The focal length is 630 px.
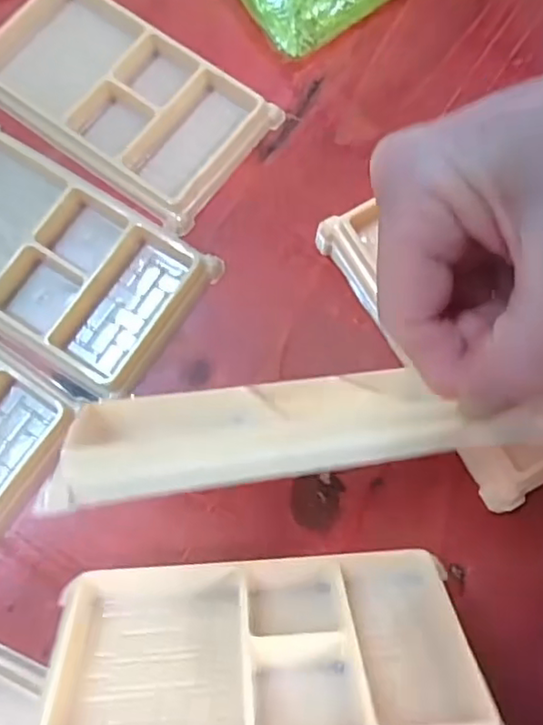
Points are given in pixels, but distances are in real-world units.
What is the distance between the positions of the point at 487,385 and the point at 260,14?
0.775ft

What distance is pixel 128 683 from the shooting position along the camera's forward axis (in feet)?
0.65

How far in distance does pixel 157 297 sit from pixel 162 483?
0.467 ft

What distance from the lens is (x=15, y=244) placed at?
28.5 centimetres

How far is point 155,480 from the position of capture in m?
0.15

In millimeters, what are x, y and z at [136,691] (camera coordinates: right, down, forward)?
(-42, 102, 195)

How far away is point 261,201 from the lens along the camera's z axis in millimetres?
290

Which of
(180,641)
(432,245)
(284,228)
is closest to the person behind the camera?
(432,245)

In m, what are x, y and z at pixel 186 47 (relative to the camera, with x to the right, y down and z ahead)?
(-0.042, -0.153, 0.303)

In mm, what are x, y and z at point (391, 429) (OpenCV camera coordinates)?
(32, 18, 167)

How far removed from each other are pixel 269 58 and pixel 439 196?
0.656 feet

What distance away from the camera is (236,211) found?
28.7 cm

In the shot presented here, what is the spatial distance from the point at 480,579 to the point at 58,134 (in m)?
0.27

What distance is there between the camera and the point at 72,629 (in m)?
0.21

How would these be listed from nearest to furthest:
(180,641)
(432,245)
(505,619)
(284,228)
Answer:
1. (432,245)
2. (180,641)
3. (505,619)
4. (284,228)

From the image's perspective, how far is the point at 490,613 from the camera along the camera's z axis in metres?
0.24

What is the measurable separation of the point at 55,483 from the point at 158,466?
2.4 cm

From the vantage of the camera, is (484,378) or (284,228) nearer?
(484,378)

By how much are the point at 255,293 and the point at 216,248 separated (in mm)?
27

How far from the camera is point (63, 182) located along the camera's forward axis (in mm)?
281

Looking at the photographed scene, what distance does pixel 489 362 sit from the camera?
0.506 ft

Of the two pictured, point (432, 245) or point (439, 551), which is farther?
point (439, 551)

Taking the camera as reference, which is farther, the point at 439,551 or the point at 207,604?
the point at 439,551
